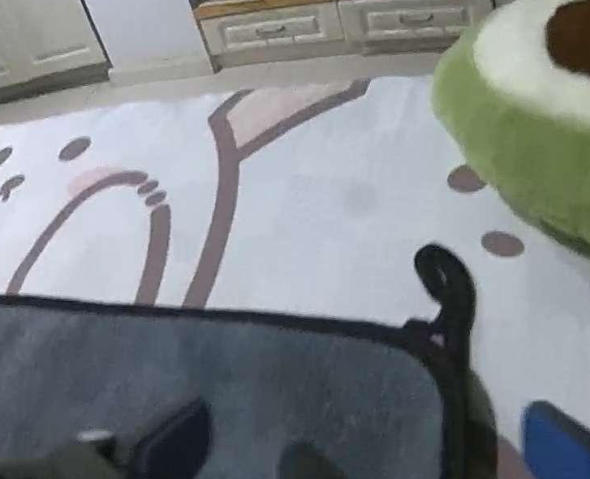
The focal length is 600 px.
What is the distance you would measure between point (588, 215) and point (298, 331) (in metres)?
0.115

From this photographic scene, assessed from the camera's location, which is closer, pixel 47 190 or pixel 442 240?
pixel 442 240

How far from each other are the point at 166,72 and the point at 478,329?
2.144 m

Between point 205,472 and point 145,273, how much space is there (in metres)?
0.121

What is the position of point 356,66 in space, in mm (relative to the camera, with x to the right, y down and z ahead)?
(190, -562, 1892)

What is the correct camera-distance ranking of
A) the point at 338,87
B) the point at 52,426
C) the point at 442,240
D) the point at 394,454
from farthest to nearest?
the point at 338,87
the point at 442,240
the point at 52,426
the point at 394,454

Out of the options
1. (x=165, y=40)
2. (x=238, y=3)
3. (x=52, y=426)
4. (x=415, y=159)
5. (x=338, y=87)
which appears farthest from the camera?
(x=165, y=40)

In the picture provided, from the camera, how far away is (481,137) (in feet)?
0.706

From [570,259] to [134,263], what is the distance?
0.202m

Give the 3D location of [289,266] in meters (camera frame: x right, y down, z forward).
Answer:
(-0.003, 0.012, 0.264)

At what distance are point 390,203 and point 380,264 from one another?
3.7 cm

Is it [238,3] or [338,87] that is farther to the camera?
[238,3]

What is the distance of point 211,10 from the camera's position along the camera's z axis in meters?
1.975

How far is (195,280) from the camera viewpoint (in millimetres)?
273

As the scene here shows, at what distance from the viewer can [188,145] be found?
14.02 inches

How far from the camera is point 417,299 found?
0.232 m

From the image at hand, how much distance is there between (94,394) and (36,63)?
2507mm

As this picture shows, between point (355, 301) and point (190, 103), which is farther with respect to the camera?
point (190, 103)

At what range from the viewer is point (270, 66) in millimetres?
2042

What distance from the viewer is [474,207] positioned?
26.0 centimetres

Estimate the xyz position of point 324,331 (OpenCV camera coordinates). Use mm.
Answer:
(11, 34, 225)

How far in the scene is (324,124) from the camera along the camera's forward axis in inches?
13.16

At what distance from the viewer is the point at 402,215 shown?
10.55 inches
